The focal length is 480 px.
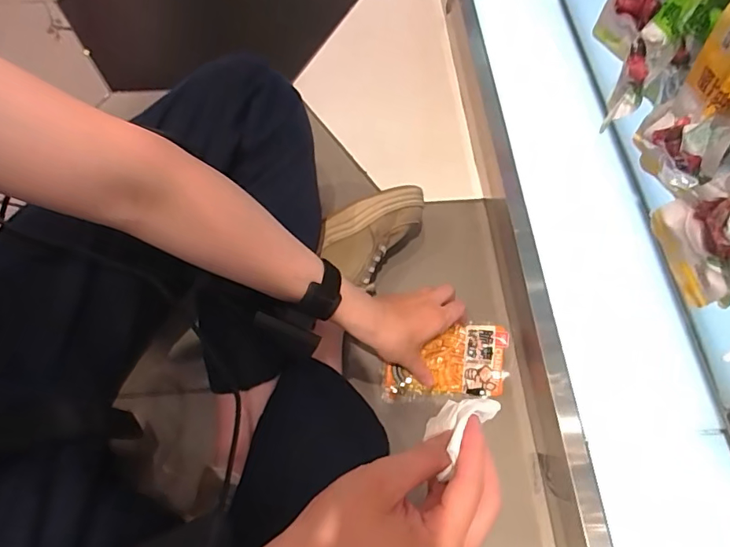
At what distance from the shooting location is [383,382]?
0.593 metres

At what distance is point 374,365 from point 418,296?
0.117 m

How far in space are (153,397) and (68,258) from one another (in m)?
0.217

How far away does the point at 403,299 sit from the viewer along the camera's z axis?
52.8cm

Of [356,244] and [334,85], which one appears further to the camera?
[334,85]

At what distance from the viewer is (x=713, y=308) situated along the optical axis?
1.814 feet

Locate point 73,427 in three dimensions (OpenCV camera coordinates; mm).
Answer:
(-253, 134, 424)

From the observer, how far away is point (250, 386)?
49.7 centimetres

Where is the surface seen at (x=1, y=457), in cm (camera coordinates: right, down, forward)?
(-27.8, 14.1, 37.5)

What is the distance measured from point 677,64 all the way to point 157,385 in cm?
63.8

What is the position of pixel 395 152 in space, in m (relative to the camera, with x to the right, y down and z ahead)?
(0.053, -0.216, 0.856)

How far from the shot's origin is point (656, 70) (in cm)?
41.3

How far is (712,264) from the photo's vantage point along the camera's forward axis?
36.0 centimetres

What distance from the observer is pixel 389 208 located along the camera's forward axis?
588 millimetres

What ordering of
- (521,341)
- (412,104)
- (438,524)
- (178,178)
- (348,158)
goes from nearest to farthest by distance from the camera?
(438,524), (178,178), (521,341), (348,158), (412,104)

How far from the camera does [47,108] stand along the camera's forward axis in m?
0.302

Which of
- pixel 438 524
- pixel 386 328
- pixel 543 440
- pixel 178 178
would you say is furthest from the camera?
pixel 543 440

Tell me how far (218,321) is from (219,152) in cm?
16.7

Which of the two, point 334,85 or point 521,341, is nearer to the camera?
point 521,341

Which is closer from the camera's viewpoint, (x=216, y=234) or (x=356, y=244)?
(x=216, y=234)

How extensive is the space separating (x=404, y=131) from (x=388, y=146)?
4.0cm

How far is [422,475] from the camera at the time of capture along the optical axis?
0.914 ft

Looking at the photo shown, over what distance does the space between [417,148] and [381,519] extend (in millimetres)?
690
